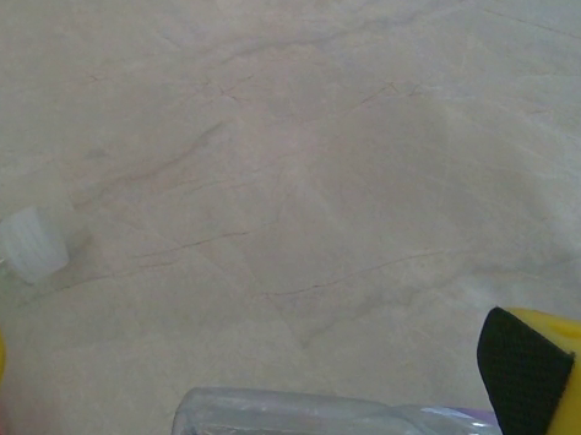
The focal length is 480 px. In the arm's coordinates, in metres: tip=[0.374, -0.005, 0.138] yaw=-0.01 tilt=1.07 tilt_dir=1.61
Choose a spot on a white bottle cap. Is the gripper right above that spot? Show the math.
White bottle cap: at (33, 248)
Going straight down, the gripper lands at: (264, 400)
Error right in the image ≈ -0.097 m
Error up in the image ≈ 0.061 m
Image right, in the arm's axes = (cos(yaw), sin(yaw)) = (cos(-0.01), sin(-0.01)) = (1.000, -0.010)
Image up, in the arm's axes = (-sin(yaw), cos(yaw)) = (0.010, 1.000)
Move = error right · image right + error up · image up = -0.097 · (1.000, -0.010) + 0.061 · (0.010, 1.000) = (-0.096, 0.062) m
Goal = tip + move = (0.374, -0.005) + (-0.096, 0.062) = (0.278, 0.057) m
Distance to move = √((-0.096)² + 0.062²) = 0.114 m
Lined up (within 0.02 m)? 0.114 ≥ 0.02, so no
